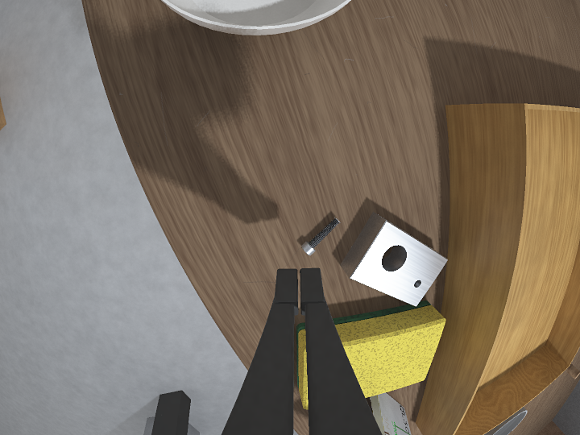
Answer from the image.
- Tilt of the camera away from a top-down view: 19 deg
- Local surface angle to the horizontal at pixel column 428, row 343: 0 deg
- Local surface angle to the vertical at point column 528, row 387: 0 deg
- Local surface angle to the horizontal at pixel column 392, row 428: 78 deg
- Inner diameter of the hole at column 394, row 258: 1.7 centimetres
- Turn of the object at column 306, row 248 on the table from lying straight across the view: 44 deg
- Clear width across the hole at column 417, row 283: 0.6 centimetres
